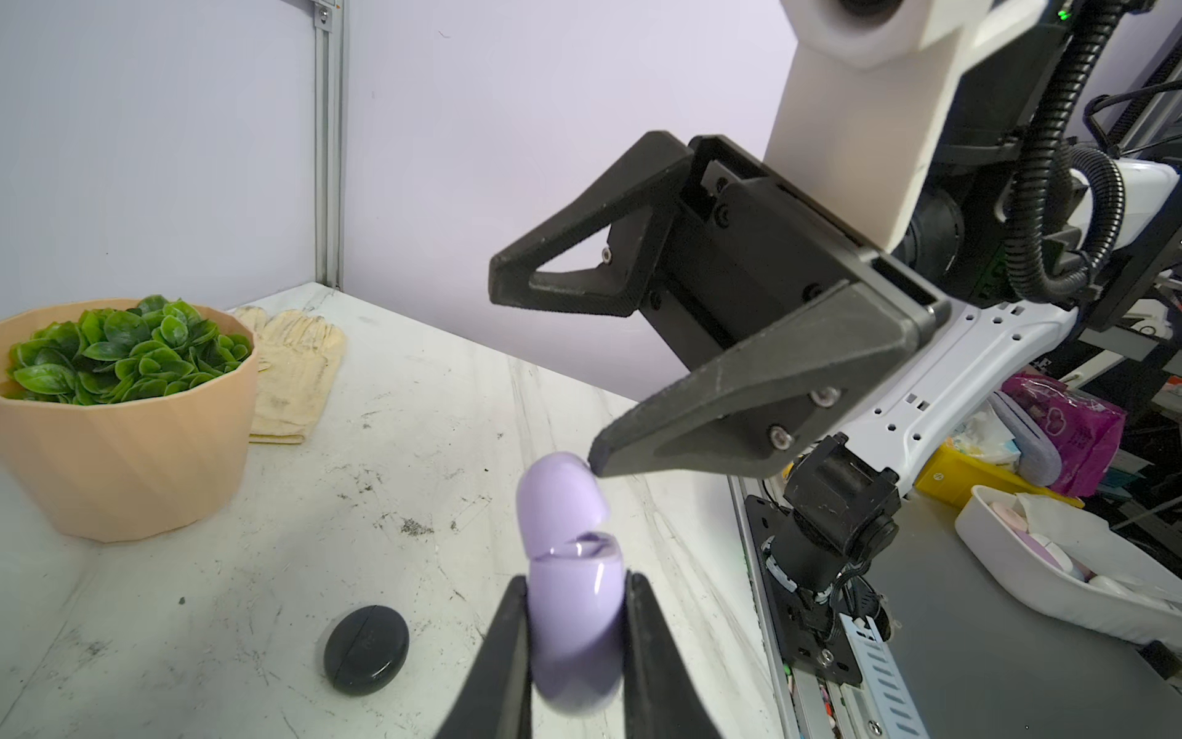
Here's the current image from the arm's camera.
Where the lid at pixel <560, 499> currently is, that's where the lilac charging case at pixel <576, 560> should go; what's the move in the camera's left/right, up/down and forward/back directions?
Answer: Left 0.004 m, up 0.008 m, forward 0.011 m.
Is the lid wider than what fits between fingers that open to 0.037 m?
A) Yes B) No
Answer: B) No
